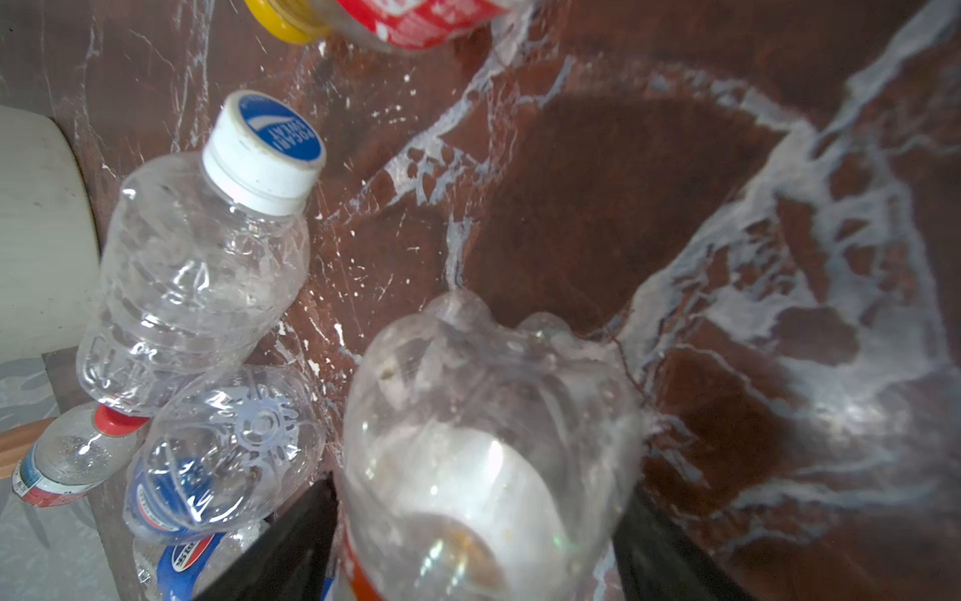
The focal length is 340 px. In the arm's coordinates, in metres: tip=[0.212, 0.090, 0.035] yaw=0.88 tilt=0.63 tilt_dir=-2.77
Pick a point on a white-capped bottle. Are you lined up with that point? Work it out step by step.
White-capped bottle: at (208, 243)
Going straight down, the gripper lands at: (464, 496)
Offset right in the picture ≈ -0.088 m
Offset up in the picture ≈ 0.065 m
Picture right, in the arm's axes = (cos(yaw), sin(yaw)) = (cos(0.88), sin(0.88)) = (0.637, 0.771)
Picture up, in the arm's axes = (-sin(yaw), cos(yaw)) = (-0.771, 0.637)
Move = offset right × picture right + offset up × picture up = -0.088 × (0.637, 0.771) + 0.065 × (-0.771, 0.637) = (-0.106, -0.026) m
Target = tip + move = (0.212, 0.090) + (-0.106, -0.026) = (0.106, 0.064) m
Length of the move = √((-0.106)² + (-0.026)²) = 0.109 m
Lined up (within 0.02 m)? 0.109 ≥ 0.02, so no
